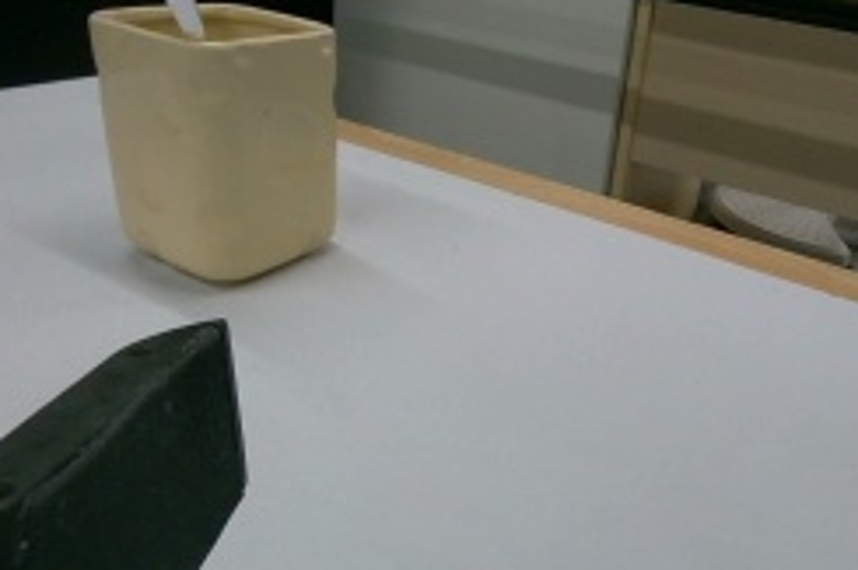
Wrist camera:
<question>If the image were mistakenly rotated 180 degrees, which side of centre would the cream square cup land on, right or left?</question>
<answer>Right.</answer>
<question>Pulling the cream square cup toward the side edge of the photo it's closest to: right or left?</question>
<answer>Left.</answer>
